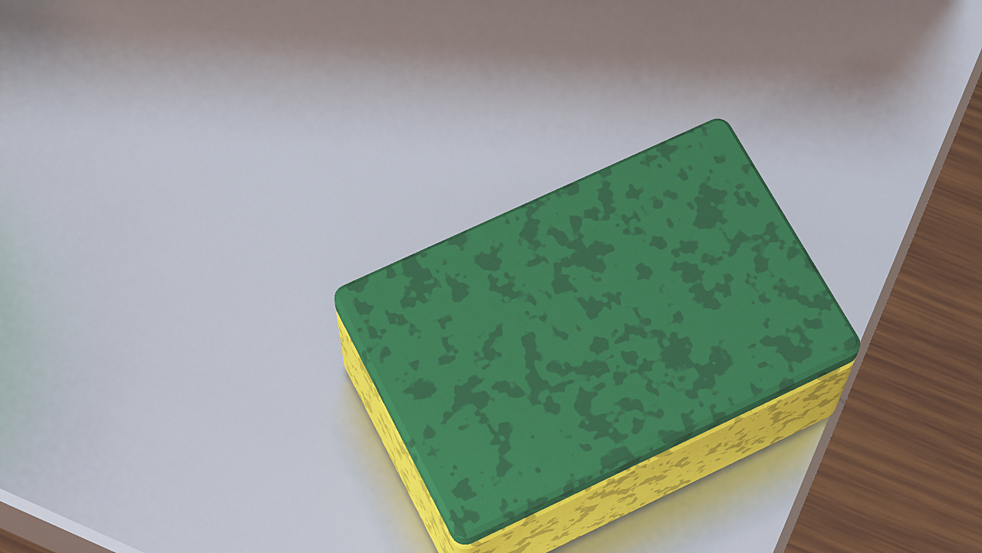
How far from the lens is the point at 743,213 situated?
0.468m

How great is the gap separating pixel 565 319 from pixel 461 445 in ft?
0.110

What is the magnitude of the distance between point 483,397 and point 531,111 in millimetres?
92

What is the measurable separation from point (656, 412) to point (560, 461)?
2.2cm

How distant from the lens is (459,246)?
46.5 cm

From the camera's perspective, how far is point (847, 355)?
17.95 inches

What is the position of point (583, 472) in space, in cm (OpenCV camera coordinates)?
(1.8, 3.8, 44.5)

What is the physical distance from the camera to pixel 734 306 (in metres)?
0.459

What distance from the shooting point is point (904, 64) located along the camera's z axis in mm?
525

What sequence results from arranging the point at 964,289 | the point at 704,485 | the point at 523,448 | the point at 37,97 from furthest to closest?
the point at 964,289 → the point at 37,97 → the point at 704,485 → the point at 523,448

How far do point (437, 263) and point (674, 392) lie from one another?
0.054m

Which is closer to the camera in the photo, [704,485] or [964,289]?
[704,485]

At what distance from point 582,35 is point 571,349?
10.0cm

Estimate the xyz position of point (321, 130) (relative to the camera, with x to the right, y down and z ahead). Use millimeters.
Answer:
(-38, -33, 518)

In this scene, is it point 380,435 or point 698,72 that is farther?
point 698,72

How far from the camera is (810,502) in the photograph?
1.318 meters

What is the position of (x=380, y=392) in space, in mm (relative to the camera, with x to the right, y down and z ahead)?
(-22, 23, 453)

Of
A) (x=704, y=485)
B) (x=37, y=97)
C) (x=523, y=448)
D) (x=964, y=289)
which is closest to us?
(x=523, y=448)

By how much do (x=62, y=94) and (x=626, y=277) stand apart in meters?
0.144

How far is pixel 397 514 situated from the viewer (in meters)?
0.482

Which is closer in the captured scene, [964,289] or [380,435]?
[380,435]

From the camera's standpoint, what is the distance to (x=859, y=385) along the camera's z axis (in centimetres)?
134.7

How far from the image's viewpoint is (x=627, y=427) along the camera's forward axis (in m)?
0.449
